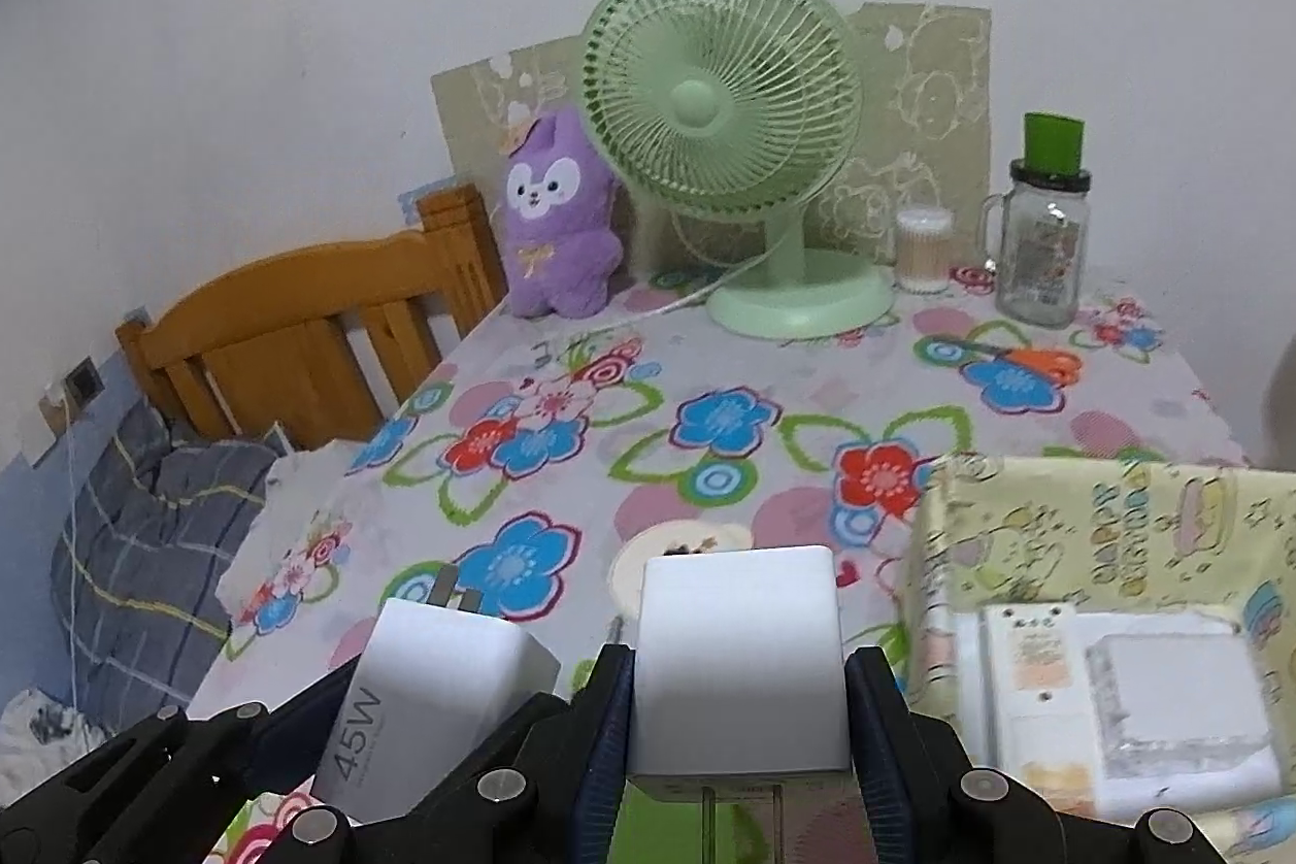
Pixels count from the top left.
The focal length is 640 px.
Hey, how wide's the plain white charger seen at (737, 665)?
To fit around the plain white charger seen at (737, 665), the fingers should spread 3.7 centimetres.

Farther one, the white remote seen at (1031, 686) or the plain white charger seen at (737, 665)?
Of the white remote seen at (1031, 686) and the plain white charger seen at (737, 665), the one with the larger depth is the white remote.

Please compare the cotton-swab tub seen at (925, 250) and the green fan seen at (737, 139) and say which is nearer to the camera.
The cotton-swab tub seen at (925, 250) and the green fan seen at (737, 139) differ in depth, and the closer of them is the green fan.

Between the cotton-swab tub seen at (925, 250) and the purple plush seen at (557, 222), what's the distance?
The direct distance between the cotton-swab tub seen at (925, 250) and the purple plush seen at (557, 222) works out to 35.4 centimetres.

